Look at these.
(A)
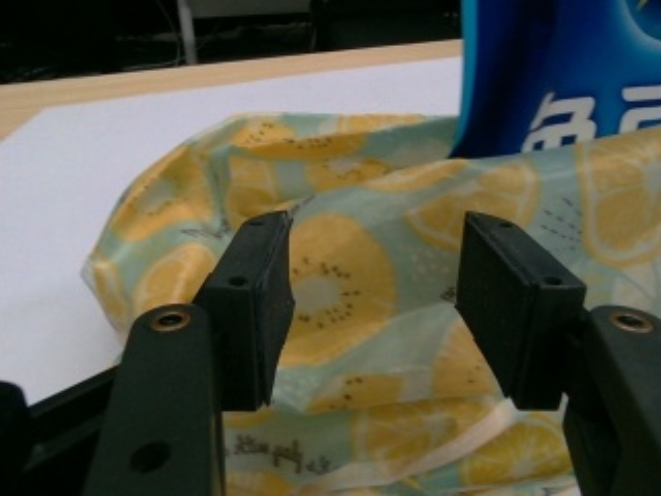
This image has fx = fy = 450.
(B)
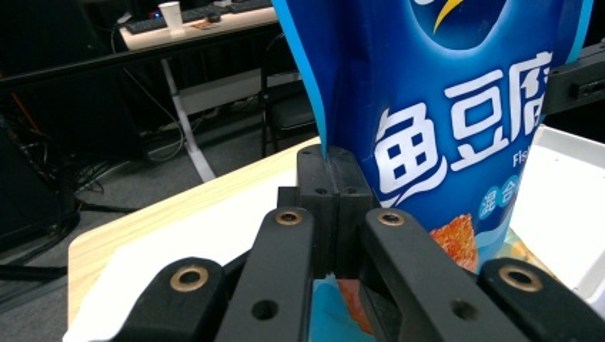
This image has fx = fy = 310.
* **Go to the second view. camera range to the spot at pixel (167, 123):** 197.8 centimeters
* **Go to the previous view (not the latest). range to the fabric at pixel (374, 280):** 13.8 centimeters
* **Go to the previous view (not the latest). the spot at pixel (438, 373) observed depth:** 13.6 centimeters
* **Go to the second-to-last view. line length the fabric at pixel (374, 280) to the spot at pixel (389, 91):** 36.9 centimeters
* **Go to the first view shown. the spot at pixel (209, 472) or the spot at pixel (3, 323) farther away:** The spot at pixel (3, 323)
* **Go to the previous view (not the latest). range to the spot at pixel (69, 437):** 6.4 centimeters
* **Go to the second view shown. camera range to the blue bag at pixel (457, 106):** 13.6 centimeters
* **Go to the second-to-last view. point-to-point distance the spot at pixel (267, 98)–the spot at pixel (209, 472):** 42.1 centimeters
